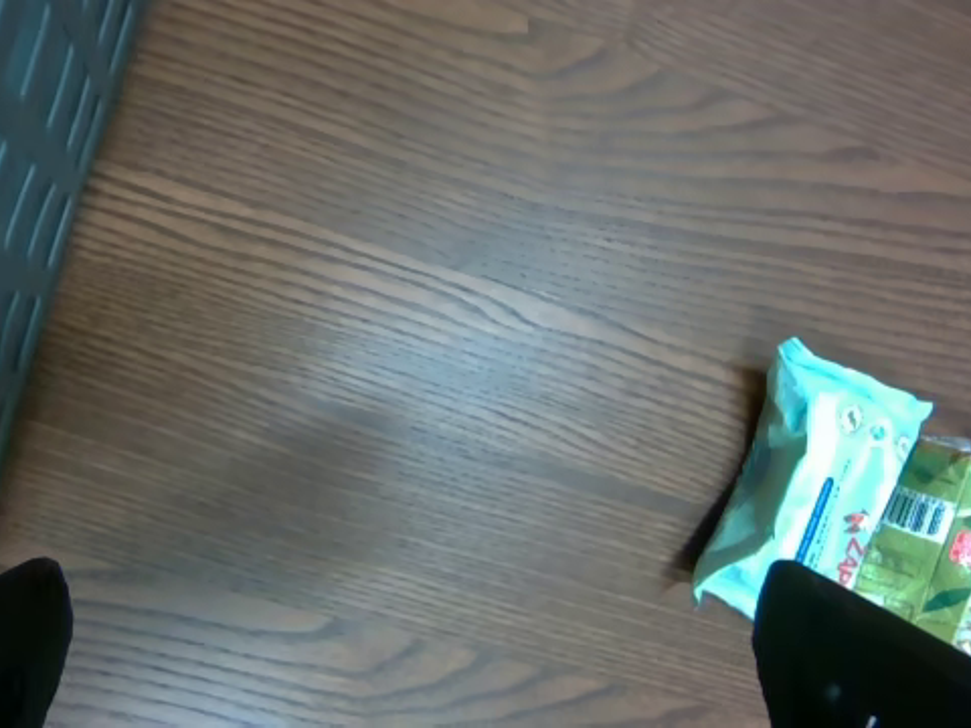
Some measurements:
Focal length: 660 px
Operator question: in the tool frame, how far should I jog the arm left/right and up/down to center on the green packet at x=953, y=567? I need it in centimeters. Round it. Right by 25 cm, then down by 14 cm
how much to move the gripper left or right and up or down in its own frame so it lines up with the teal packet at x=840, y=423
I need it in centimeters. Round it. Right by 19 cm, then down by 7 cm
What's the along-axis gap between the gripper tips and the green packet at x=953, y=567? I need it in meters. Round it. Approximately 0.15 m
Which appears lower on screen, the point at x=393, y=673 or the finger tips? The point at x=393, y=673
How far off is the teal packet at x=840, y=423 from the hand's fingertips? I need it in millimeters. Approximately 266 mm
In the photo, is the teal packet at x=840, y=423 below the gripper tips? No
